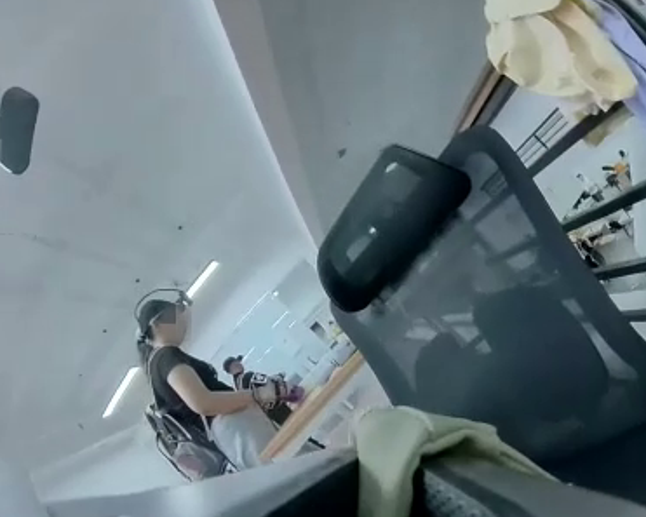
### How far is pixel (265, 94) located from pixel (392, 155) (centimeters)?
Approx. 148.3 centimeters.

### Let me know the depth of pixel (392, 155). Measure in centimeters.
Approx. 43.2 centimeters.

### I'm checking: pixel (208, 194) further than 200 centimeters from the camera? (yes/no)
Yes.

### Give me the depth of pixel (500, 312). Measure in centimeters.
Approx. 33.5 centimeters.

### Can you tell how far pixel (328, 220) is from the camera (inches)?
Approx. 248.8 inches.

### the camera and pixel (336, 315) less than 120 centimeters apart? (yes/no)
Yes.

